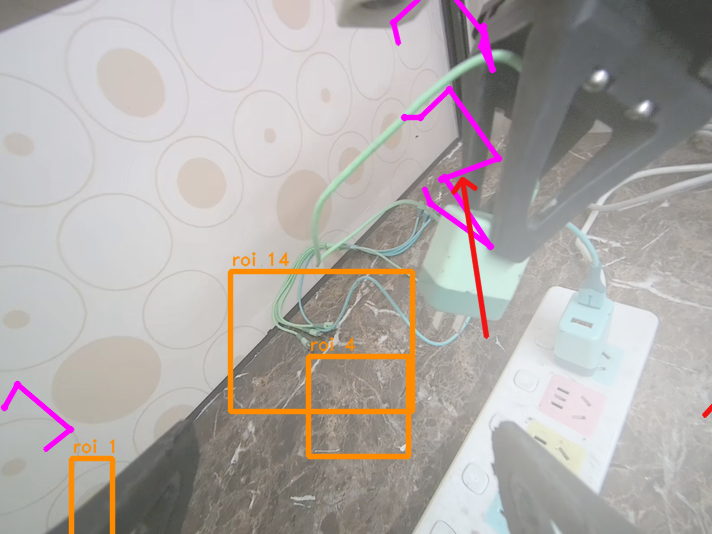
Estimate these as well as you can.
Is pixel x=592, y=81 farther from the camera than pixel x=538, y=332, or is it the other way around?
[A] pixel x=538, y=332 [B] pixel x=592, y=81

A

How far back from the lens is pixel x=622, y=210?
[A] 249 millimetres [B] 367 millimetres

B

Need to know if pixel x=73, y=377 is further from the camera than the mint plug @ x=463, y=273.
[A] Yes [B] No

A

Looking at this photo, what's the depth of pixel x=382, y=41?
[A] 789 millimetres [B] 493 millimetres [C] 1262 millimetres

B

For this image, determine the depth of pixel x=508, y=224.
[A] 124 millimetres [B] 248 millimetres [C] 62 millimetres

A

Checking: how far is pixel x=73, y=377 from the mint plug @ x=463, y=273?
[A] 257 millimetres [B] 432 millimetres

B

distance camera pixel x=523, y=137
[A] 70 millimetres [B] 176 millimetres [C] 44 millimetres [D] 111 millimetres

D

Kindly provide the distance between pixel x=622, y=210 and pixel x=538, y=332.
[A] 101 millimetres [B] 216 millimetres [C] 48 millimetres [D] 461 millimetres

B

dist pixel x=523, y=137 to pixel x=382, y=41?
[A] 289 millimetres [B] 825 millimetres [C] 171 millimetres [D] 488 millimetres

D

